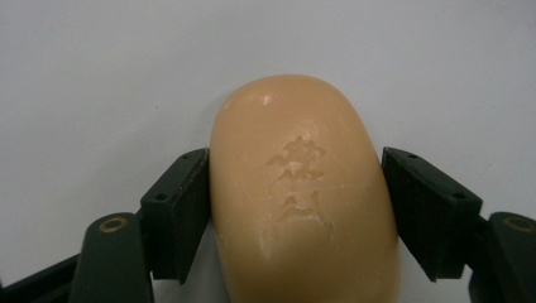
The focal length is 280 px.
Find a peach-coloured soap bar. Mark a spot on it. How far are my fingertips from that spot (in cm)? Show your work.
Where the fingertips would meet: at (291, 169), depth ≈ 11.4 cm
Peach-coloured soap bar: at (306, 227), depth ≈ 7.0 cm
Ahead = object depth - fingertip depth = 7.0 - 11.4 = -4.4 cm
Right of the fingertips ≈ 0.0 cm
Down from the fingertips ≈ 1.2 cm
Total distance = √(ahead² + right² + down²) = √((-4.4)² + 0.0² + 1.2²) = 4.6 cm
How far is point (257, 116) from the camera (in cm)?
8.4
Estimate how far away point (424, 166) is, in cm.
8.0
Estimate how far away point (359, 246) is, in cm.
7.1
